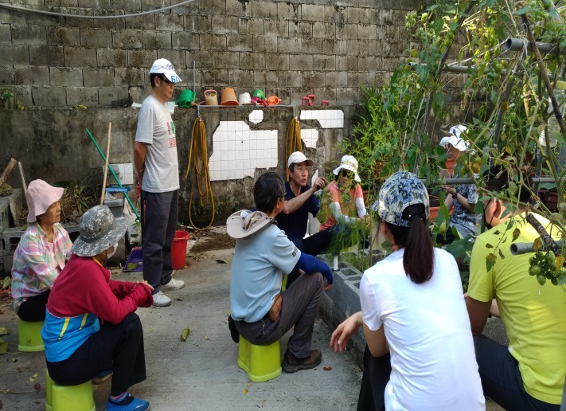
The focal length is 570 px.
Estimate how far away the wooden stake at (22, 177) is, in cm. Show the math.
Endpoints: (18, 161), (25, 192)
True size: about 33.7 cm
Size in the image = sqrt((25 - 18)^2 + (192 - 161)^2) = 32 px
Depth = focal length * true size / size in the image = 570 * 33.7 / 32 = 600.3 cm
